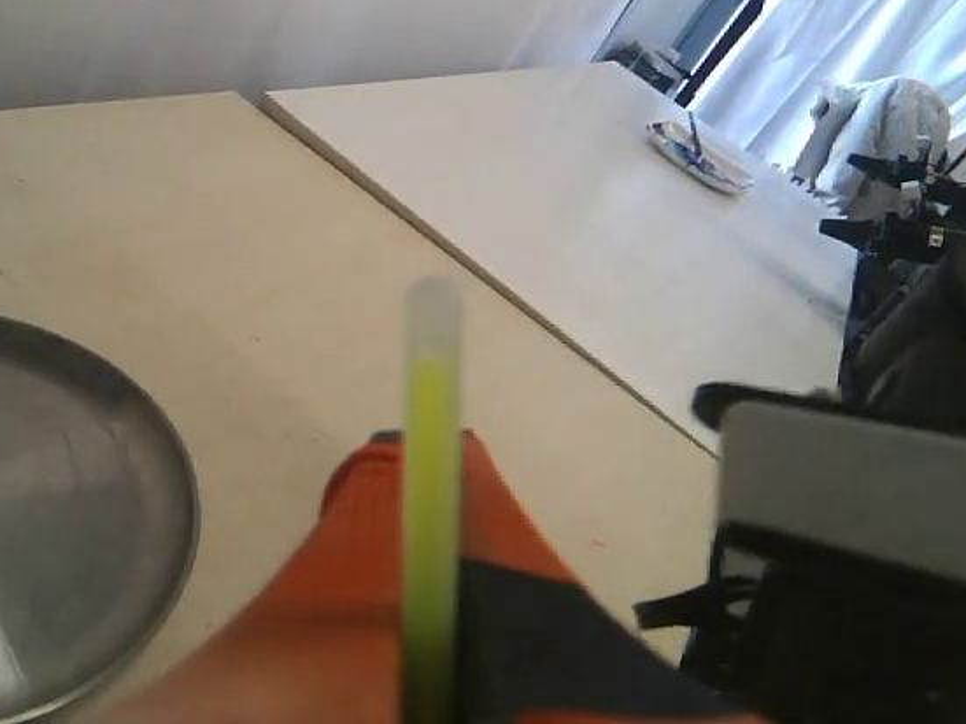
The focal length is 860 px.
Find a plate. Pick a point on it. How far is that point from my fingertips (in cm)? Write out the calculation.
Where the fingertips would meet: at (430, 494), depth ≈ 12.0 cm
Plate: at (714, 170), depth ≈ 157.5 cm
Ahead = object depth − fingertip depth = 157.5 − 12.0 = 145.5 cm
Right of the fingertips ≈ 53.6 cm
Down from the fingertips ≈ -20.2 cm
Distance = √(ahead² + right² + down²) = √(145.5² + 53.6² + (-20.2)²) = 156.4 cm
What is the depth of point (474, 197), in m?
1.001
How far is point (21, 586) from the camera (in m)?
0.396
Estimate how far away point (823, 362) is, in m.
1.126
